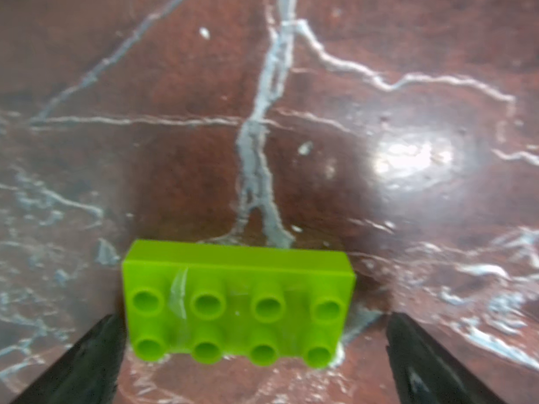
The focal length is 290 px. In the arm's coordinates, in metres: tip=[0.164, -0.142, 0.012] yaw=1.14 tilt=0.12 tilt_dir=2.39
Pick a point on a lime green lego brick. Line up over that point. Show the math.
Lime green lego brick: at (212, 300)
Spot straight below the gripper: (253, 326)
Error right in the image ≈ -0.011 m
Error up in the image ≈ 0.019 m
Image right, in the arm's axes = (cos(yaw), sin(yaw)) = (cos(1.14), sin(1.14)) = (0.418, 0.909)
Image up, in the arm's axes = (-sin(yaw), cos(yaw)) = (-0.909, 0.418)
Move = error right × image right + error up × image up = -0.011 × (0.418, 0.909) + 0.019 × (-0.909, 0.418) = (-0.022, -0.002) m
Goal = tip + move = (0.164, -0.142) + (-0.022, -0.002) = (0.142, -0.144) m
Distance to move = √((-0.022)² + (-0.002)²) = 0.022 m
Lined up before the move (within 0.02 m)? 0.022 ≥ 0.02, so no
